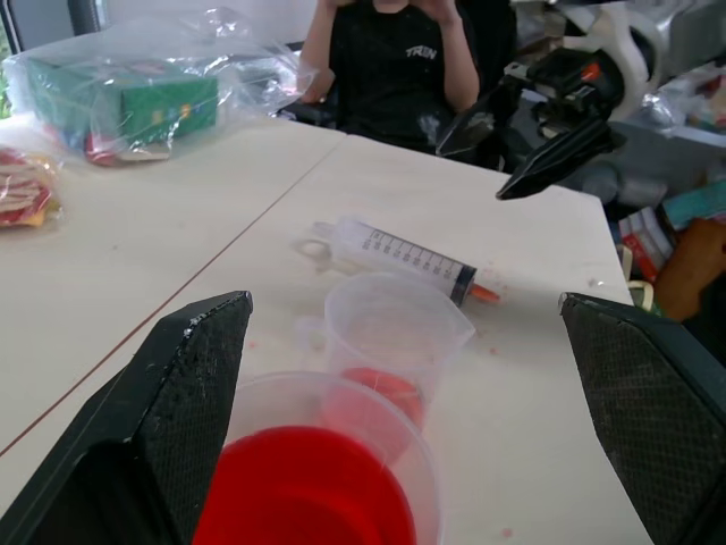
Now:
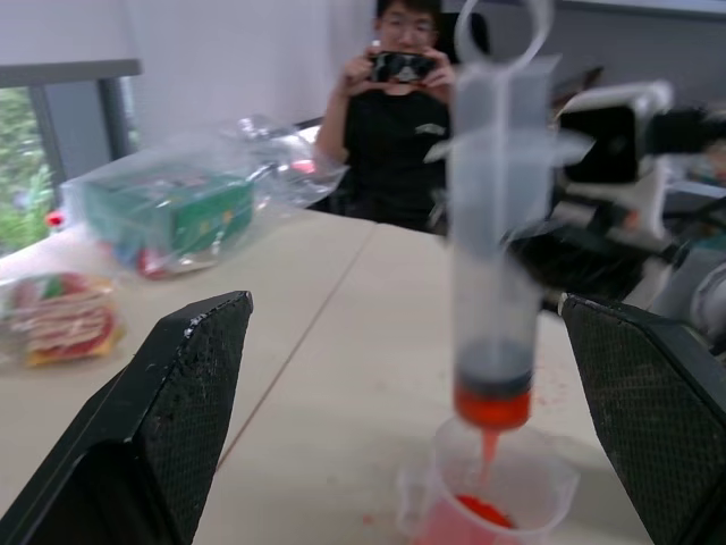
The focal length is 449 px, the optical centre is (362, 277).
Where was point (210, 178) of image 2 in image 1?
[167, 68]
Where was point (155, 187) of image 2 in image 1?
[103, 67]
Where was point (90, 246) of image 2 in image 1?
[38, 131]
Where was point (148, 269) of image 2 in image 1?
[93, 153]
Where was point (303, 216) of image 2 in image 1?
[270, 121]
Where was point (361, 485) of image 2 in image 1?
[278, 352]
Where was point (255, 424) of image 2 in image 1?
[183, 295]
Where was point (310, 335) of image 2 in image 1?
[256, 225]
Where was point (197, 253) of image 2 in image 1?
[150, 144]
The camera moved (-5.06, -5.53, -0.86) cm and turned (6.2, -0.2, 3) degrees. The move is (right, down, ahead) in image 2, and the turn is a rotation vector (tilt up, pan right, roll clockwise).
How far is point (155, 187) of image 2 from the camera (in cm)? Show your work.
Same point in image 1: (103, 67)
Lens distortion: small
Corrected for the turn = (103, 67) rotated by (-6.2, 0.2, -3) degrees = (107, 137)
Parallax in y = 137 - 187 = -50 px
Pixels from centre = 137 - 277 = -140 px
Depth = (focal length * move down - pixels from centre * move ahead) / parallax = (449 * (-5.53) - (-140) * (-0.86)) / (-50) = (-2482.97 - 120.4) / (-50) = -2603.37 / (-50) = 52.1 cm
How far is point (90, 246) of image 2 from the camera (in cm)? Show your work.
Same point in image 1: (38, 131)
Lens distortion: too large to triangulate
Depth by eye ~ 52.1 cm
